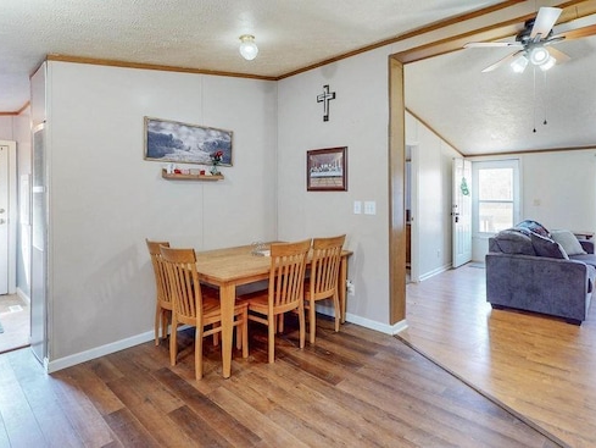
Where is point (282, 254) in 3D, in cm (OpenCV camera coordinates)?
(-12, 22, 270)

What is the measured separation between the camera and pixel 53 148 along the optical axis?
8.49 feet

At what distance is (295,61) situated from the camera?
11.4 ft

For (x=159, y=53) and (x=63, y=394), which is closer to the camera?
(x=63, y=394)

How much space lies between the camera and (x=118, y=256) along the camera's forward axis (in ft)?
9.65

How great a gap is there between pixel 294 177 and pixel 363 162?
83 centimetres

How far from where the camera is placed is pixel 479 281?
5612 mm

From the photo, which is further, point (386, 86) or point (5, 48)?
point (386, 86)

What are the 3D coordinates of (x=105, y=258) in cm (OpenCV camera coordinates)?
(-154, 27, 287)

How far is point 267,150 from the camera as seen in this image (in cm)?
400

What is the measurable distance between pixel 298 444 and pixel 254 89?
3.22 meters

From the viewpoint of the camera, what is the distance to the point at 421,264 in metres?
5.60

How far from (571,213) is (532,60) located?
4.47m

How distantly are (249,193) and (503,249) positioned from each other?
289 centimetres

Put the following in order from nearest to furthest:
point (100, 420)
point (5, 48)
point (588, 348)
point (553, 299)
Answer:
point (100, 420) → point (5, 48) → point (588, 348) → point (553, 299)

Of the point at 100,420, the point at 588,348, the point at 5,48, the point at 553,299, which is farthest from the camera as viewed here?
the point at 553,299

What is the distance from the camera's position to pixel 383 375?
104 inches

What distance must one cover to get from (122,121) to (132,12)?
96cm

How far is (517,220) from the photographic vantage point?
266 inches

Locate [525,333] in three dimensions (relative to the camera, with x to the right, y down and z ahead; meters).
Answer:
(2.07, 1.00, 3.52)

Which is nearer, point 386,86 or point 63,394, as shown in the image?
point 63,394

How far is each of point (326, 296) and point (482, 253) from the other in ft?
16.4

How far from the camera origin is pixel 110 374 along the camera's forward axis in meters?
2.59
